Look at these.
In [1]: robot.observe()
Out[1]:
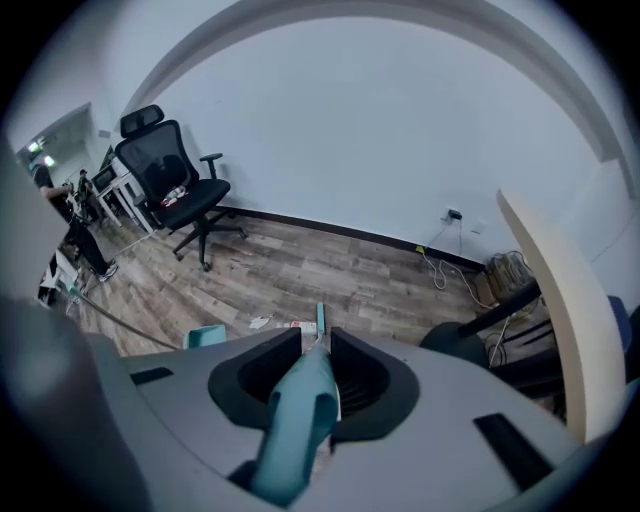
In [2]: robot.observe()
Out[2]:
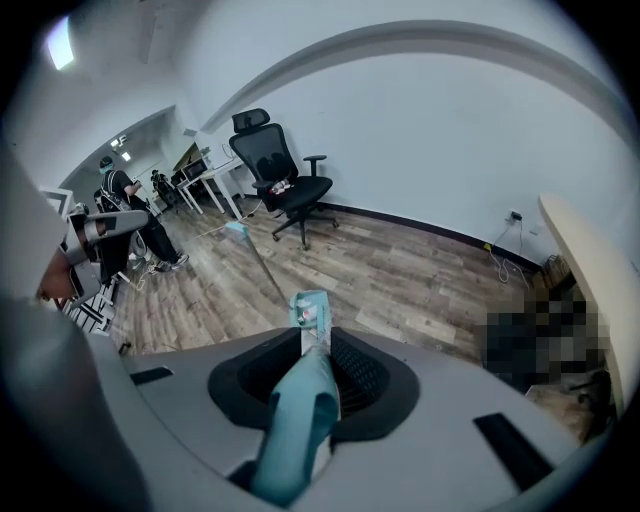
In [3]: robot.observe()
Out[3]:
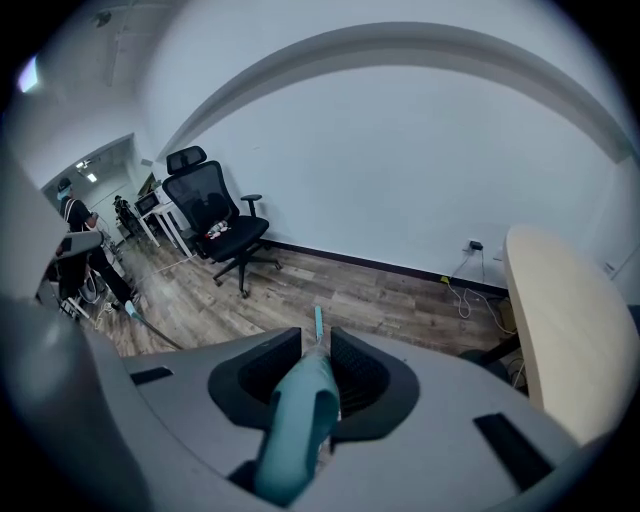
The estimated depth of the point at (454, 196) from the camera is 63.0 centimeters.
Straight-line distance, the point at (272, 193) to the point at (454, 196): 127.4 centimeters.
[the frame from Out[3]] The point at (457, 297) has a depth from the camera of 87.8 centimeters.
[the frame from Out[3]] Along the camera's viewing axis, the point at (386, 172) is 73.7 centimeters out.
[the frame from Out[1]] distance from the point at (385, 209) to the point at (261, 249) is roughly 92.1 centimeters
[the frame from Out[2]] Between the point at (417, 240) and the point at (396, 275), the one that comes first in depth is the point at (396, 275).
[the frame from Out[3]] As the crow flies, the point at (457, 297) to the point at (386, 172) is 103.7 centimeters.
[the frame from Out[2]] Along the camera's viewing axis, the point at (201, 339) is 91.8 centimeters out.
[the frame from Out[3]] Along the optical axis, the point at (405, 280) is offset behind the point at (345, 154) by 31.8 centimeters.
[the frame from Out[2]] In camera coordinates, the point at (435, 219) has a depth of 107.7 centimeters.
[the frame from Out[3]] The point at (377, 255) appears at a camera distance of 113.8 centimeters.
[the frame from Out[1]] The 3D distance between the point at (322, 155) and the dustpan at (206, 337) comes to 122.5 centimeters.
